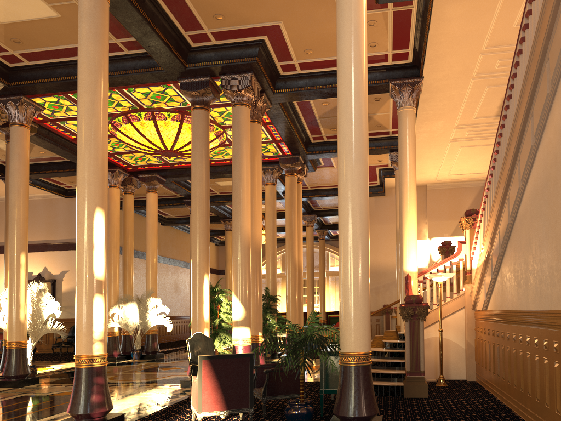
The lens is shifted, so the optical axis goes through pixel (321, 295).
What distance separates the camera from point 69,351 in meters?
18.6

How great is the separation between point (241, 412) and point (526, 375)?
341 cm

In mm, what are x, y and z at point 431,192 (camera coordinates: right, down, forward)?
(4450, -4082, 18837)

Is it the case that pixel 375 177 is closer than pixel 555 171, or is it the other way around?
pixel 555 171

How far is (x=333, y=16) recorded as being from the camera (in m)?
7.79

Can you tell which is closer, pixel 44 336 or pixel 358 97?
pixel 358 97

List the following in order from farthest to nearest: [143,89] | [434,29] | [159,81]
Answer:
1. [143,89]
2. [159,81]
3. [434,29]

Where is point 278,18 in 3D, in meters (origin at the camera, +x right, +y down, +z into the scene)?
(-0.72, -4.55, 7.83)

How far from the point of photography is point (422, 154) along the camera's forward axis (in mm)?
15234

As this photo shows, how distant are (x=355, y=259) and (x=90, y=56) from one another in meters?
4.12

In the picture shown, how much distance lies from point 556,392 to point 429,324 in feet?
15.5

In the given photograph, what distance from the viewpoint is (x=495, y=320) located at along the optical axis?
24.1 feet

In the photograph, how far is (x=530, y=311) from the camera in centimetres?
552

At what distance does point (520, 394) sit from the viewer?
19.6 ft

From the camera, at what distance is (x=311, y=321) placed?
5.53 metres

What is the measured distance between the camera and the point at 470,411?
6.37m

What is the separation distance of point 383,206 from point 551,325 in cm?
1505

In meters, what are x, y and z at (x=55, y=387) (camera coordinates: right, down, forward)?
(-5.17, 1.82, 9.42)

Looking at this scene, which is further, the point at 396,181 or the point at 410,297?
the point at 396,181

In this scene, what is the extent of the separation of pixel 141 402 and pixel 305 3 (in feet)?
22.2

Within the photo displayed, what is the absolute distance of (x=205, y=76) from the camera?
9.02 meters

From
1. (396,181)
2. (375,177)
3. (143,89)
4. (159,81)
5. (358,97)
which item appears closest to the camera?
(358,97)

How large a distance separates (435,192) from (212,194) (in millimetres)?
8897
